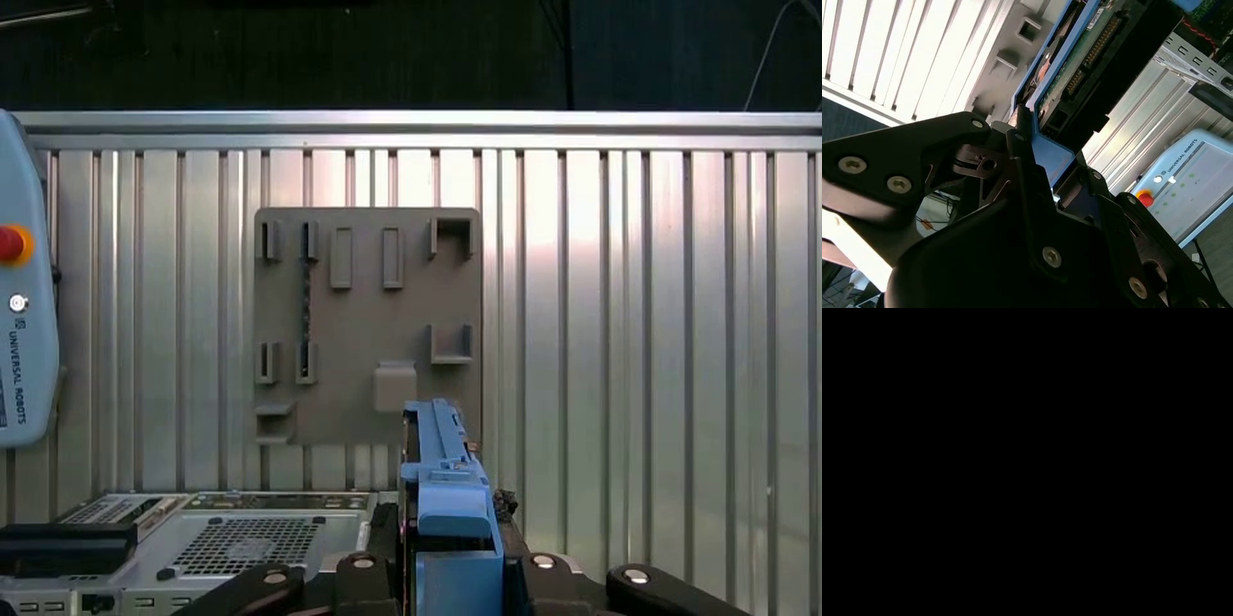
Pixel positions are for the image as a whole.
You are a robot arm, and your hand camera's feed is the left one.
The distance between the lens and the disk at column 445, row 481 is 128 mm.
Between the spot at column 388, row 317 and the spot at column 223, row 47, the lens is nearest to the spot at column 388, row 317.
Between the spot at column 388, row 317 and the pendant at column 27, row 333, the distance is 308 mm.
The camera's distance to the pendant at column 27, row 333 comes out to 428 mm.
Going straight from the spot at column 478, row 195 to the spot at column 595, row 279 covers 134 mm.
Relative to the camera, the spot at column 595, row 279 sits at a depth of 473 mm.
From where the picture was taken, the spot at column 615, row 72 is about 1301 mm away.
From the viewpoint of this photo, the spot at column 765, row 86 is 1314 mm away.
